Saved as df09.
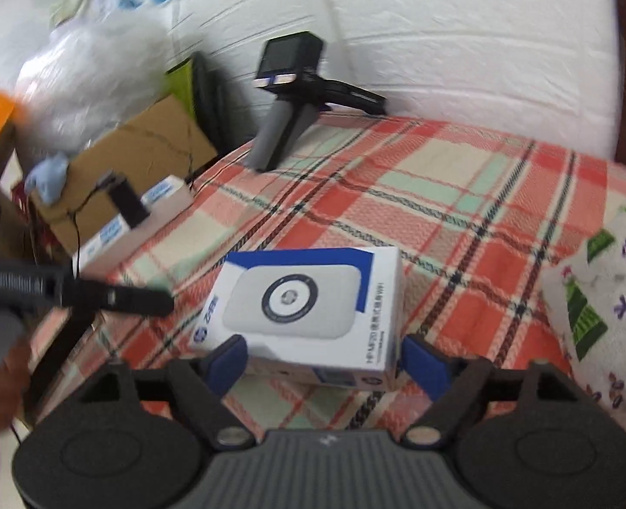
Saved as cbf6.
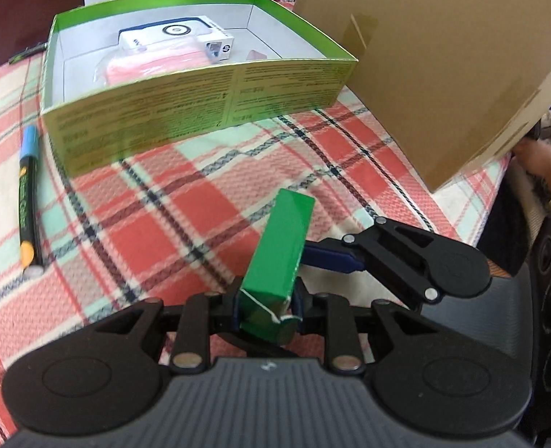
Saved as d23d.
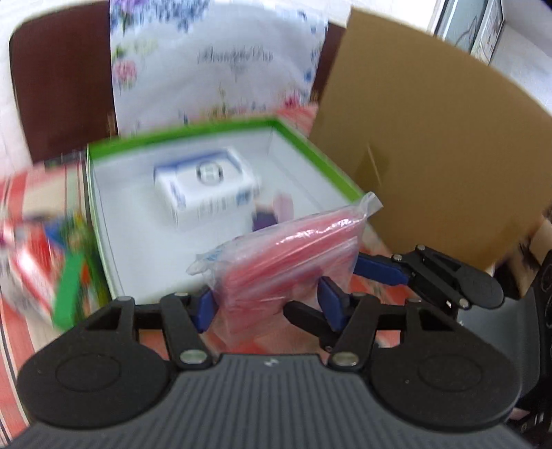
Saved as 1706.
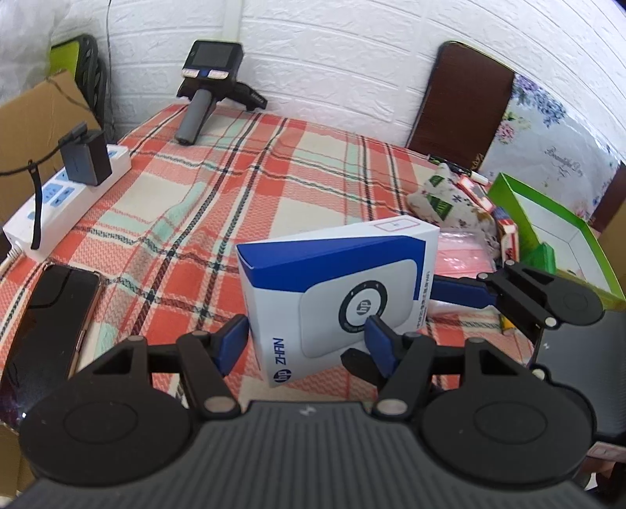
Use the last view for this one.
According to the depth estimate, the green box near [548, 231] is 16in from the camera.
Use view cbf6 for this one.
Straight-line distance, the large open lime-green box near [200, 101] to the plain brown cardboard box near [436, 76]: 9in.
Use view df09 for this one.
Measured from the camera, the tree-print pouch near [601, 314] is 4in away.
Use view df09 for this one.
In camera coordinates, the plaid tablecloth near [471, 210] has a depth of 9in.
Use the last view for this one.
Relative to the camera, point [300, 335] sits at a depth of 5in.
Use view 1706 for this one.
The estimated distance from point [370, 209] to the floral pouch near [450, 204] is 4in.
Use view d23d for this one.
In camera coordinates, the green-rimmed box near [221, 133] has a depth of 13in.
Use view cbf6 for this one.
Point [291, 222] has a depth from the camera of 5in.
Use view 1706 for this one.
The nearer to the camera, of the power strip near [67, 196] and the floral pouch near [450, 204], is the power strip.
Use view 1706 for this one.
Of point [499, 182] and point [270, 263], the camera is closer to point [270, 263].
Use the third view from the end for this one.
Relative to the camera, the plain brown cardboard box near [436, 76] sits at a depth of 8in.
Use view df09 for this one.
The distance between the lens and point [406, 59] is 14in.
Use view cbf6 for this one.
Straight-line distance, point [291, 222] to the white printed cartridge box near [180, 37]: 9in.
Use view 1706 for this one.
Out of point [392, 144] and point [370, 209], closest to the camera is point [370, 209].
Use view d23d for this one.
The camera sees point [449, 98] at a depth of 8in.
